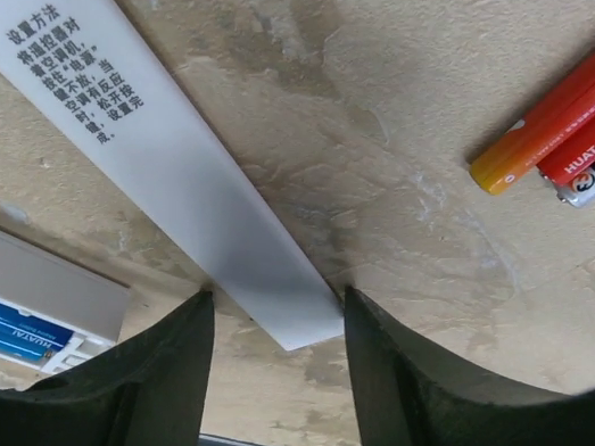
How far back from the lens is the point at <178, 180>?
About 11.2 cm.

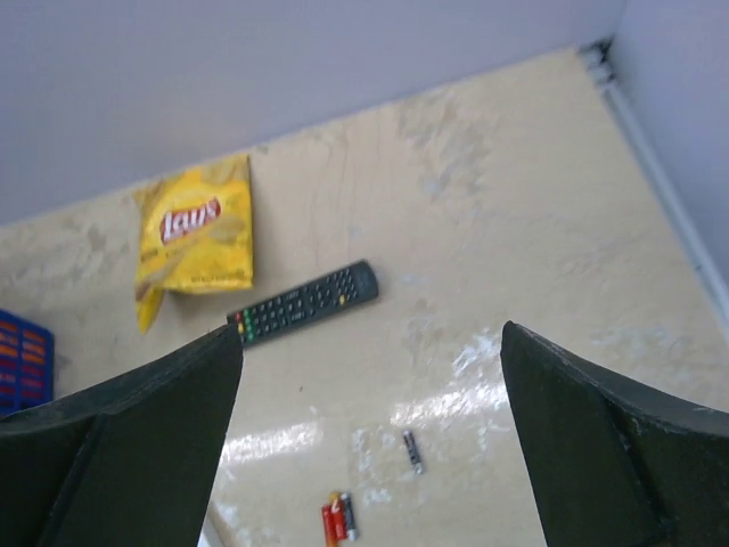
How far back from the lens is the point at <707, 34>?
About 42.7 cm.

